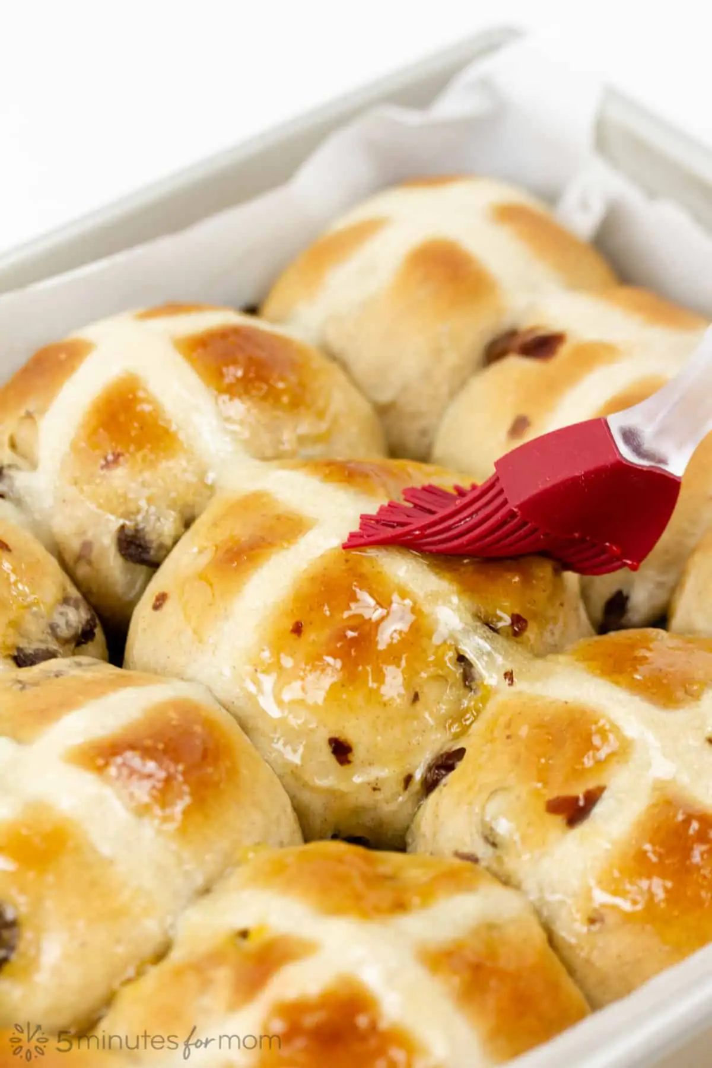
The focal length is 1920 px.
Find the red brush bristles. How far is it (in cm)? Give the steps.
Pixel: (539, 505)
Opposite edges: (344, 544), (677, 492)
Size in pixels = sqrt((677 - 344)^2 + (544 - 492)^2) = 337 px
Physical size: about 5.8 cm
Depth = focal length * physical size / size in pixels = 1920 * 5.8 / 337 = 33.0 cm
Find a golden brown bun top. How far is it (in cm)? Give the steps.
Pixel: (358, 962)
Opposite edges: (132, 984), (563, 971)
Size in pixels = sqrt((563 - 132)^2 + (984 - 971)^2) = 431 px
Physical size: about 6.4 cm
Depth = focal length * physical size / size in pixels = 1920 * 6.4 / 431 = 28.5 cm
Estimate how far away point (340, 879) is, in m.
0.293
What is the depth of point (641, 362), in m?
0.378
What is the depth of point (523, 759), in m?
0.310
